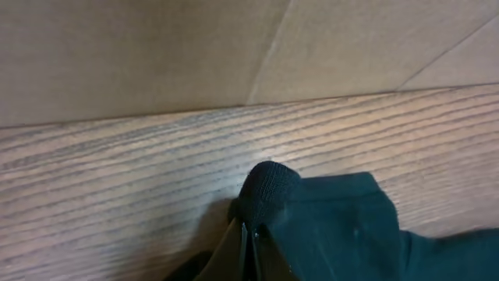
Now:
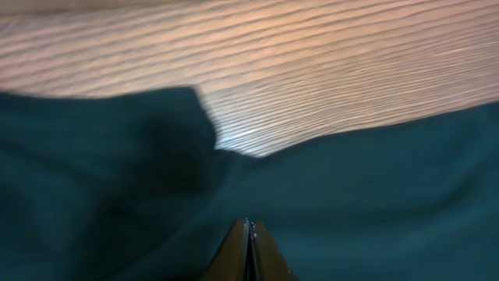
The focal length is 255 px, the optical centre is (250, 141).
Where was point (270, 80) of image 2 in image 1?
[415, 174]
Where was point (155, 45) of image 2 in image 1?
[313, 137]
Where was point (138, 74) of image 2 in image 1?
[300, 165]
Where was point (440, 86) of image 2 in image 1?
out of view
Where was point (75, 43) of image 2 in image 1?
[248, 133]
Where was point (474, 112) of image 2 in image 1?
out of view
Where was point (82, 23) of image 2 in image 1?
[253, 115]
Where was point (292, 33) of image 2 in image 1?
[429, 128]
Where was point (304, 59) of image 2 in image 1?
[443, 154]
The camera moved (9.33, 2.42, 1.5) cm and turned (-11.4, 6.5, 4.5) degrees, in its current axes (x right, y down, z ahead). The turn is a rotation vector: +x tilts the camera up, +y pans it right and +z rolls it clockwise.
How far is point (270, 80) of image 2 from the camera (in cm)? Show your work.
Match in image 1: (415, 174)
Lens distortion: small
Without the rotation = (415, 174) rotated by (11.4, -6.5, -4.5) degrees = (376, 111)
Disparity in x = 376 - 270 = 106 px
Pixels from centre = 376 - 250 = 126 px
Depth = (focal length * move right - pixels from centre * move ahead) / disparity = (255 * 9.33 - 126 * 1.5) / 106 = (2379.15 - 189) / 106 = 2190.15 / 106 = 20.7 cm
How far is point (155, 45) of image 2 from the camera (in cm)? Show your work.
Match in image 1: (313, 137)
Lens distortion: small
Without the rotation = (313, 137) rotated by (11.4, -6.5, -4.5) degrees = (282, 82)
Disparity in x = 282 - 155 = 127 px
Pixels from centre = 282 - 250 = 32 px
Depth = (focal length * move right - pixels from centre * move ahead) / disparity = (255 * 9.33 - 32 * 1.5) / 127 = (2379.15 - 48) / 127 = 2331.15 / 127 = 18.4 cm
